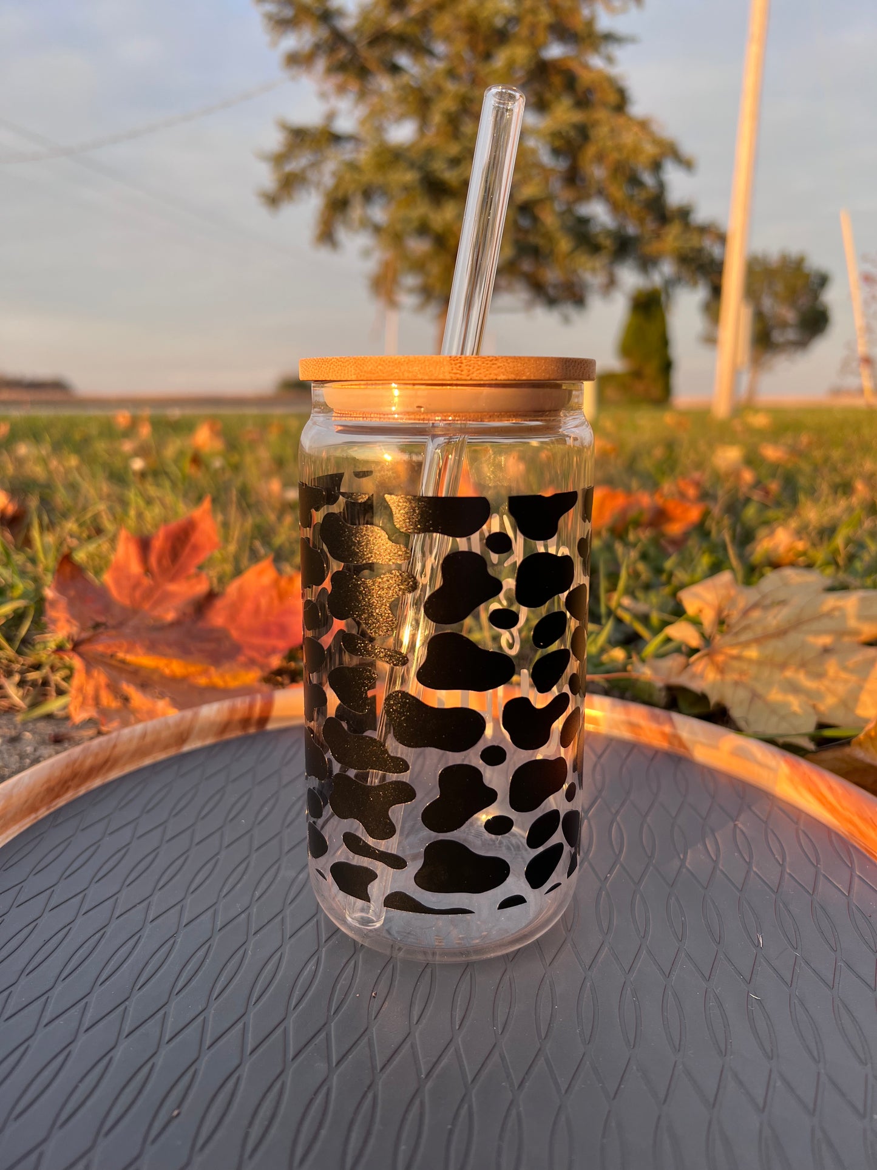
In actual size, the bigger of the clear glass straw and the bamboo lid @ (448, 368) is the clear glass straw.
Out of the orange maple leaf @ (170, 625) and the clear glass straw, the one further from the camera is the orange maple leaf.
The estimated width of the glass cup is 6.8 centimetres.
